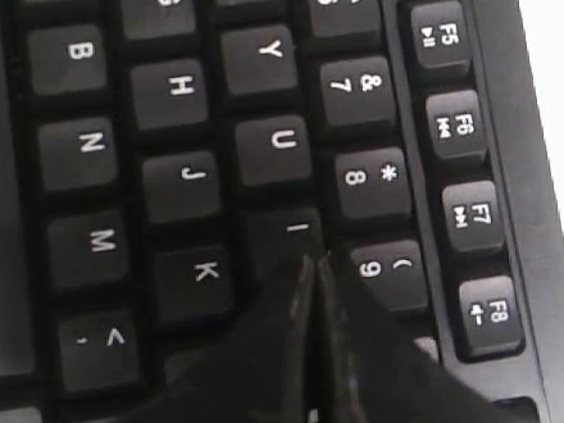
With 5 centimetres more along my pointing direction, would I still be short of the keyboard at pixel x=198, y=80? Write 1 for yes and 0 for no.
0
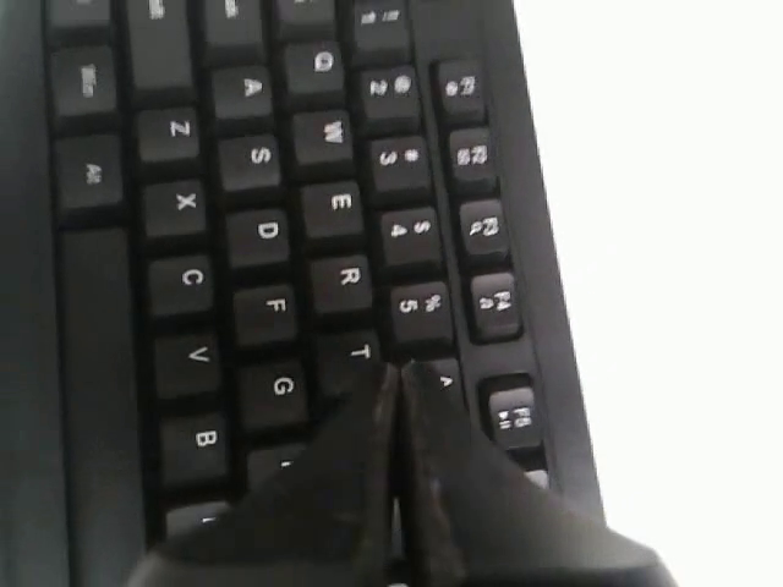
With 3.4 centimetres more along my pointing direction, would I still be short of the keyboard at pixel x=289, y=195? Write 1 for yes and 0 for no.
1
